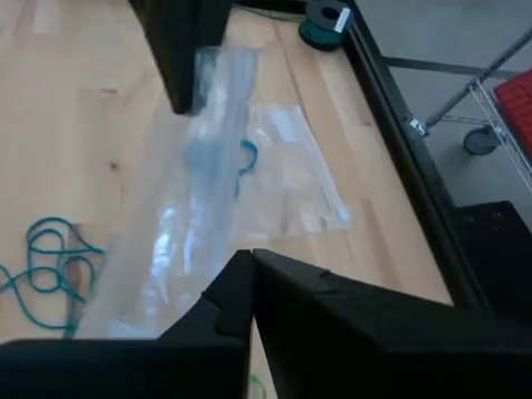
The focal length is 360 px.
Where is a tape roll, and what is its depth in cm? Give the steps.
Location: (326, 22)
Edges: (306, 17), (346, 32)
Apparent size = √((346 - 306)² + (32 - 17)²) = 43 px
Physical size ≈ 5.9 cm
Depth = focal length · physical size / apparent size = 360 · 5.9 / 43 = 49.4 cm
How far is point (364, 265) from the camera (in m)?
0.347
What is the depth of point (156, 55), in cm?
11.9
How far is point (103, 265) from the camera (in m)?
0.290
